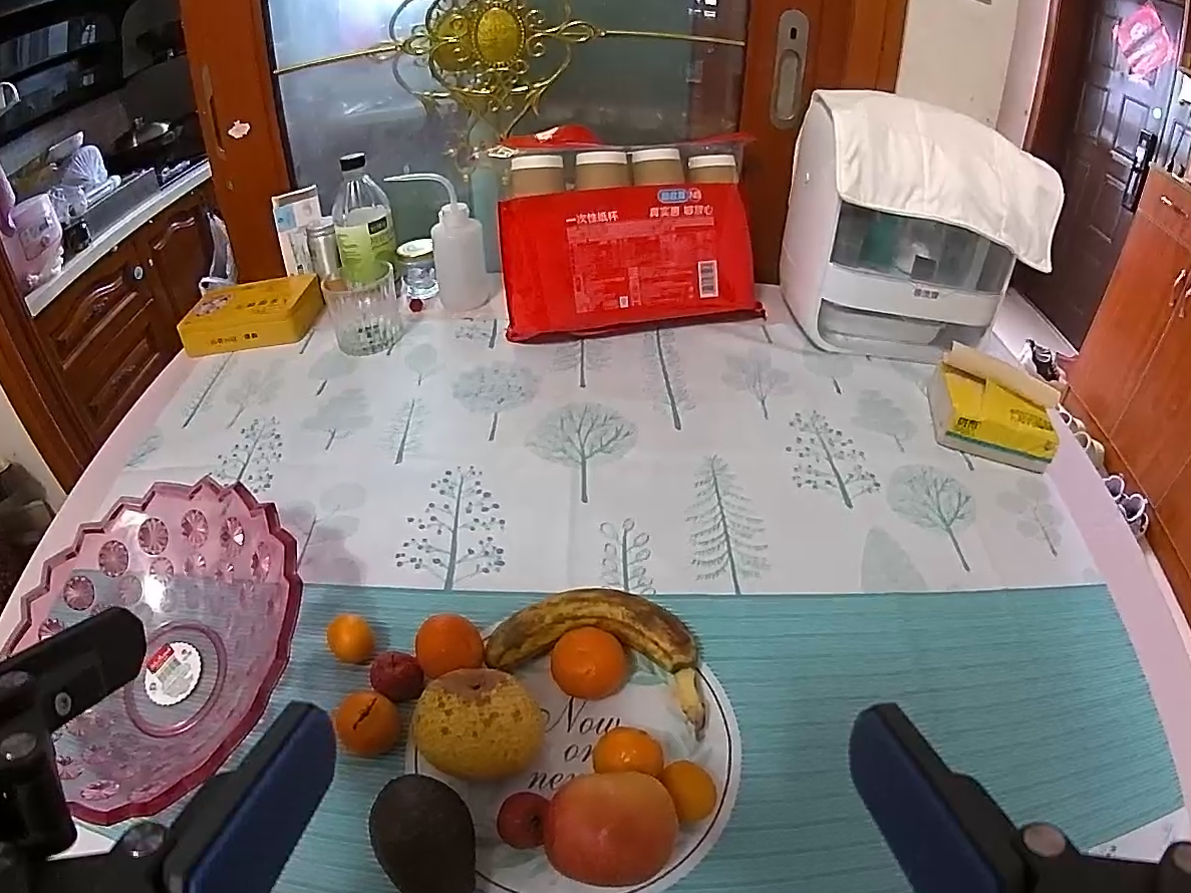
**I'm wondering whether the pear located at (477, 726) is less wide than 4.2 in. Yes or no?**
Yes.

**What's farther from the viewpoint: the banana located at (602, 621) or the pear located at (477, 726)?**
banana

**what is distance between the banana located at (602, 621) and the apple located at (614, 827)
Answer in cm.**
14.8

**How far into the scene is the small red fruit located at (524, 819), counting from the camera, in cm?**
30.2

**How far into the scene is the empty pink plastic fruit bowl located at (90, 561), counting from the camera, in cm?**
37.9

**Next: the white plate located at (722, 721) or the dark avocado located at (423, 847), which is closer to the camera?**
dark avocado

